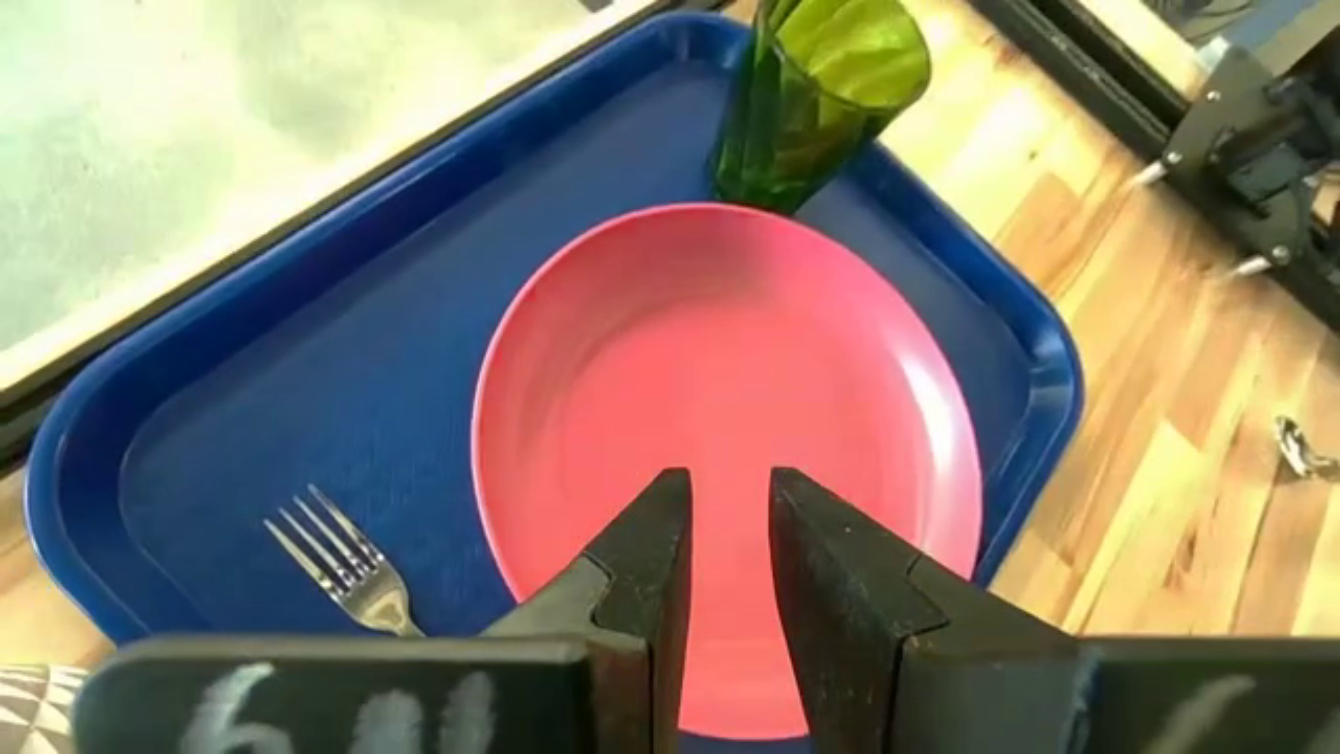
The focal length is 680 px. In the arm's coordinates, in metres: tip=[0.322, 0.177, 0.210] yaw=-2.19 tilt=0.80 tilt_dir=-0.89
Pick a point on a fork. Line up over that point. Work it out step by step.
Fork: at (361, 583)
Where the gripper would land: (570, 618)
Offset right in the picture ≈ -0.088 m
Offset up in the picture ≈ 0.012 m
Picture right, in the arm's axes = (cos(yaw), sin(yaw)) = (cos(-2.19), sin(-2.19)) = (-0.580, -0.814)
Picture up, in the arm's axes = (-sin(yaw), cos(yaw)) = (0.814, -0.580)
Move = offset right · picture right + offset up · picture up = -0.088 · (-0.580, -0.814) + 0.012 · (0.814, -0.580) = (0.061, 0.065) m
Target = tip + move = (0.322, 0.177) + (0.061, 0.065) = (0.383, 0.242) m
Distance to move = √(0.061² + 0.065²) = 0.089 m
Lined up before moving (within 0.02 m)? 0.089 ≥ 0.02, so no
